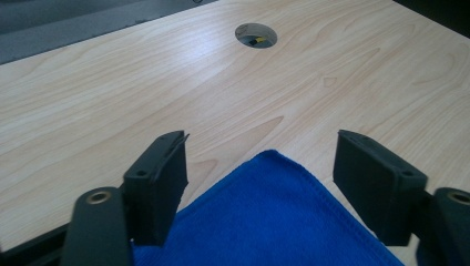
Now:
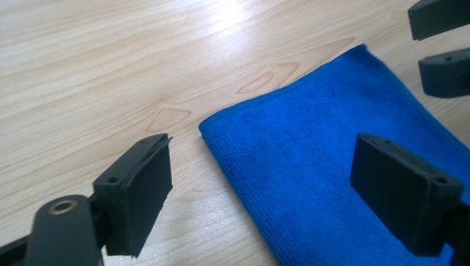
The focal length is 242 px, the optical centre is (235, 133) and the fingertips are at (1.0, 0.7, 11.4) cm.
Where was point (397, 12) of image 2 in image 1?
[328, 79]
